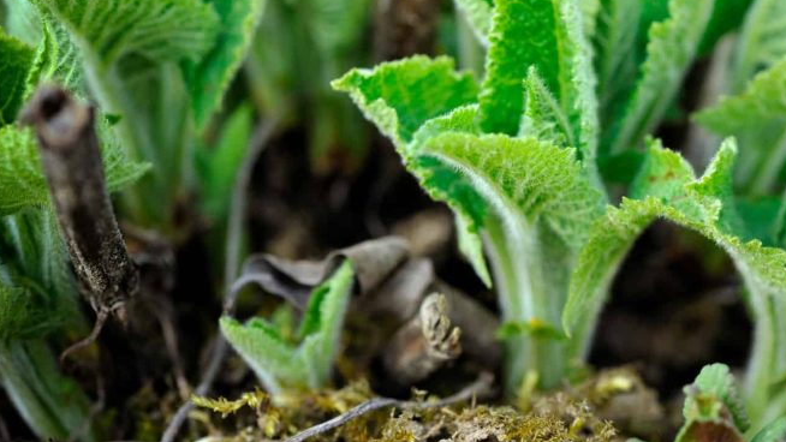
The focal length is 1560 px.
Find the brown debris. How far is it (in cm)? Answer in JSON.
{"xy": [83, 199], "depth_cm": 26.2}
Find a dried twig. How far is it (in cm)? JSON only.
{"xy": [370, 407], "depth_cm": 29.8}
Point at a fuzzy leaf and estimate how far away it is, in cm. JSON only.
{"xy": [540, 36], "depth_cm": 29.4}
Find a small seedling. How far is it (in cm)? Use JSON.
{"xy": [715, 438], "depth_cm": 27.6}
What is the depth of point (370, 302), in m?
0.327
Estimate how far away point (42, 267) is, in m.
0.298
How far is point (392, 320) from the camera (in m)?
0.326
